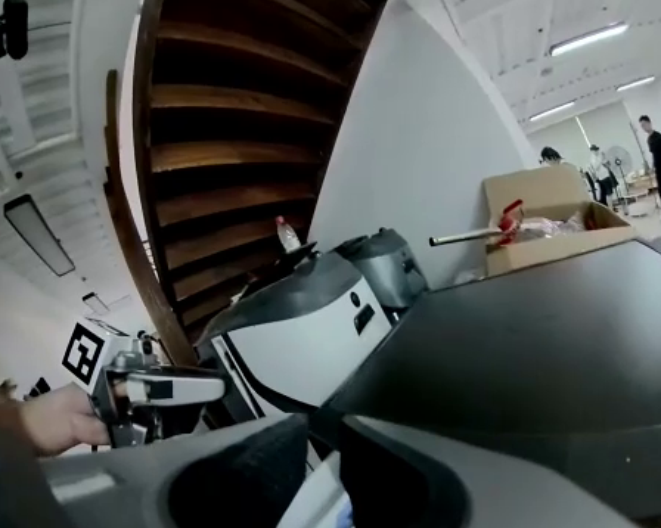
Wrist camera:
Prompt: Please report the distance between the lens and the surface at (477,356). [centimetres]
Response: 26.4 centimeters

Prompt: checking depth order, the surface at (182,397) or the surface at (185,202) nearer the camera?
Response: the surface at (182,397)

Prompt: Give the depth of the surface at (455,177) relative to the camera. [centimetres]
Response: 131.1 centimeters

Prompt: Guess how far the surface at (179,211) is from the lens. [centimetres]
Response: 108.5 centimeters

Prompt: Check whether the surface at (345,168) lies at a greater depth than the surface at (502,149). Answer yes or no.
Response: yes

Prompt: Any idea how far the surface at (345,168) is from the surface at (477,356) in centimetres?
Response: 166.1 centimeters

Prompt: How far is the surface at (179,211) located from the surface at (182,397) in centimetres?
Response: 121.3 centimeters

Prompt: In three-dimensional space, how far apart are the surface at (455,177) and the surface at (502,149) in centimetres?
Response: 34.0 centimeters

